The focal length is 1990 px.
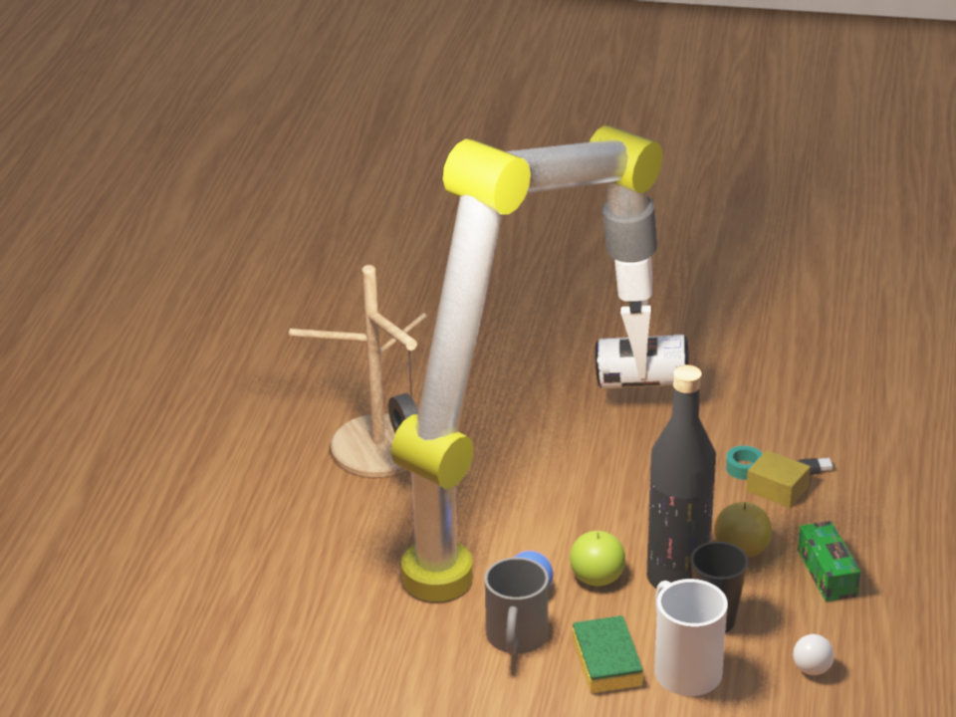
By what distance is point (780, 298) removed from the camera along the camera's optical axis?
2927 mm

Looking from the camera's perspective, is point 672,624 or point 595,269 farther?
point 595,269

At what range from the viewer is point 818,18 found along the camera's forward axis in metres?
3.711

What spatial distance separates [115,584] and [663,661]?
0.683 meters

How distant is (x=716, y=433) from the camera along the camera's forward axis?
2.658m

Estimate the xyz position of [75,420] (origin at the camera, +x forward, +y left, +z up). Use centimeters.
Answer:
(271.0, 55.0, -8.5)

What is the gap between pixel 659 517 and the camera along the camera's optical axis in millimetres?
2339

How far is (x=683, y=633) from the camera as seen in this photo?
7.220 ft

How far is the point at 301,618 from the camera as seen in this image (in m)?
2.372

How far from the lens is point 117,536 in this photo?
250.6cm

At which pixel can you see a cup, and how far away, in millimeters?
[722, 573], 2345 millimeters

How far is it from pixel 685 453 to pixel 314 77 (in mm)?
1507

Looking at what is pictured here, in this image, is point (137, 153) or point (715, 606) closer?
point (715, 606)

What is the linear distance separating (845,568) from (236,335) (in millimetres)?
980

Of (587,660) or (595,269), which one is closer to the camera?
(587,660)

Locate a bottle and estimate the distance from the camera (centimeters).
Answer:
(680, 486), 229.8 centimeters

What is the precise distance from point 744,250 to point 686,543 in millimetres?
808

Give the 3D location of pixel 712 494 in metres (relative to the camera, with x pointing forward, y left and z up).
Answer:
(2.332, -0.275, -0.160)

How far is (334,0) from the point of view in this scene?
3.820m
